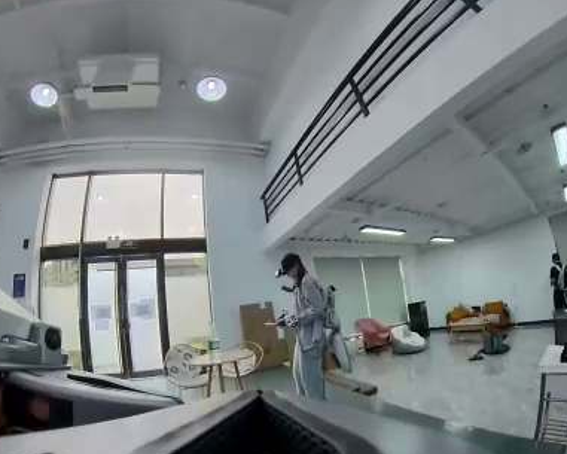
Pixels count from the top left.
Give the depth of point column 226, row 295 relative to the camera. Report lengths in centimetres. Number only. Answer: 404
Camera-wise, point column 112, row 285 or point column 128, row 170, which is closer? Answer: point column 112, row 285
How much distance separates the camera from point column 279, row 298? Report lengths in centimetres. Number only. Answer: 438
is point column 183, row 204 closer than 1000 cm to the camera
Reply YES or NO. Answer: YES
